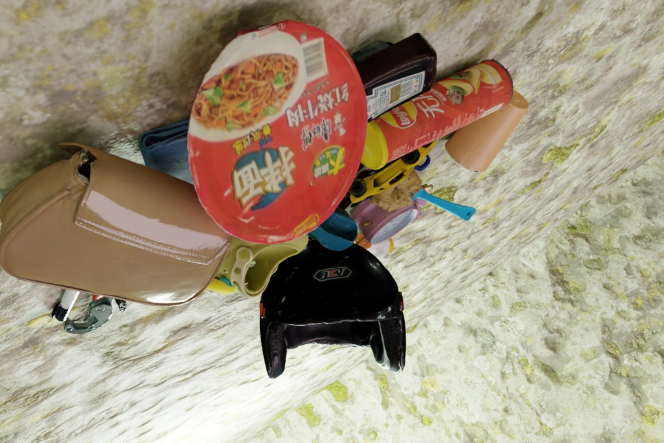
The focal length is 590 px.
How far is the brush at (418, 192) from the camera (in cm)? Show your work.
Opposite edges: (369, 197), (475, 209)
Real size parallel to the image plane ≈ 17.2 cm
Size in the image = √((475 - 369)² + (209 - 197)²) = 107 px
Depth = focal length × real size / size in the image = 590 × 17.2 / 107 = 94.8 cm
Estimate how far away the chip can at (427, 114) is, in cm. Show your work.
Opposite edges: (363, 148), (511, 77)
Real size parallel to the image plane ≈ 20.9 cm
Size in the image = √((511 - 363)² + (148 - 77)²) = 164 px
Depth = focal length × real size / size in the image = 590 × 20.9 / 164 = 75.2 cm
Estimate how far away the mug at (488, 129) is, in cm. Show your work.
Opposite edges: (519, 93), (458, 164)
Real size parallel to the image plane ≈ 14.5 cm
Size in the image = √((519 - 458)² + (164 - 93)²) = 94 px
Depth = focal length × real size / size in the image = 590 × 14.5 / 94 = 91.0 cm
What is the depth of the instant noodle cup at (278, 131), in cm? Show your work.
Opposite edges: (281, 21), (280, 243)
Real size parallel to the image plane ≈ 20.0 cm
Size in the image = √((281 - 280)² + (243 - 21)²) = 222 px
Depth = focal length × real size / size in the image = 590 × 20.0 / 222 = 53.2 cm
